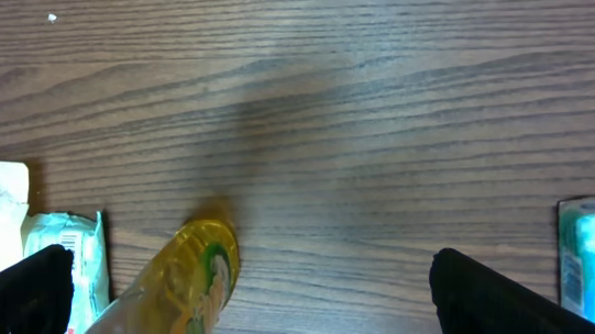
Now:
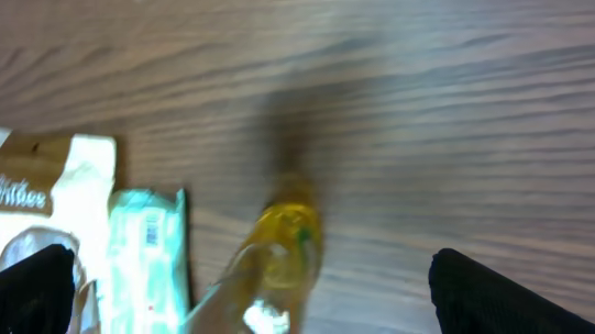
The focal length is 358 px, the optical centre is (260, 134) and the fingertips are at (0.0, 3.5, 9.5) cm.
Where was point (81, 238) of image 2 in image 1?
out of view
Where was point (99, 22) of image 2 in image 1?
[9, 43]
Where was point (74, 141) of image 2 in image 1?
out of view
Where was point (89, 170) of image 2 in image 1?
[2, 196]
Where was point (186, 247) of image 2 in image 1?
[107, 267]
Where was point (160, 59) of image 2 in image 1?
[74, 81]
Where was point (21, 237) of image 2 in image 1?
out of view
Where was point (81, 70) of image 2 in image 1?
out of view
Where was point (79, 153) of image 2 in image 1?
out of view
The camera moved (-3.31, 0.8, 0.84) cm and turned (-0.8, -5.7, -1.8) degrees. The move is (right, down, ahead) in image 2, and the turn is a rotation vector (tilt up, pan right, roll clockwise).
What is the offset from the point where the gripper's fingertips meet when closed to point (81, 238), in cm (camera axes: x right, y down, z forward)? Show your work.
Match in image 1: out of view, so can't triangulate
Estimated depth ≈ 25.7 cm
Right of the camera ≈ -13.0 cm
Down from the camera ≈ 7.6 cm
Offset = (right, down, depth) − fingertips = (-13.0, 7.6, 25.7) − (0.0, 3.5, 9.5) = (-13.0, 4.1, 16.2) cm
Would closing now pinch that exact spot? no
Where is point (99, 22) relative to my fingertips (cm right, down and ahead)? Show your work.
Match in image 1: (9, 43)
Lens distortion: small
With the camera's turn undone = (9, 43) rotated by (0.8, 5.7, 1.8) degrees = (61, 36)
Shift in x = 61 − 99 = -38 px
Pixels from centre = 61 − 260 = -199 px
Depth = (focal length × move right − pixels from centre × move ahead) ÷ shift = (358 × (-3.31) − (-199) × 0.84) ÷ (-38) = (-1184.98 − (-167.16)) ÷ (-38) = -1017.82 ÷ (-38) = 26.8 cm
Right of the camera ≈ -12.2 cm
Down from the camera ≈ -8.5 cm
Offset = (right, down, depth) − fingertips = (-12.2, -8.5, 26.8) − (0.0, 3.5, 9.5) = (-12.2, -12.0, 17.3) cm
Would closing now pinch that exact spot? no
